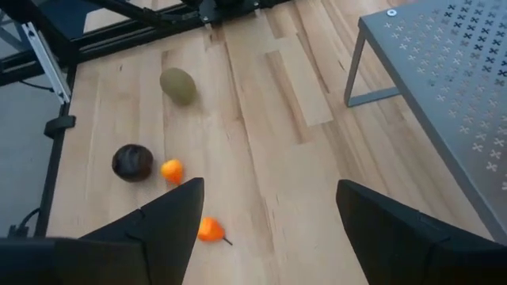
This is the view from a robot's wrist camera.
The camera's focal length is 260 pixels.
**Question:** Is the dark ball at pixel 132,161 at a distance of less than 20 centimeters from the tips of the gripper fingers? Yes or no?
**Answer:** No

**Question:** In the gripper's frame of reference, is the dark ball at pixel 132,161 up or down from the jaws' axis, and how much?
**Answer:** 9.6 centimeters down

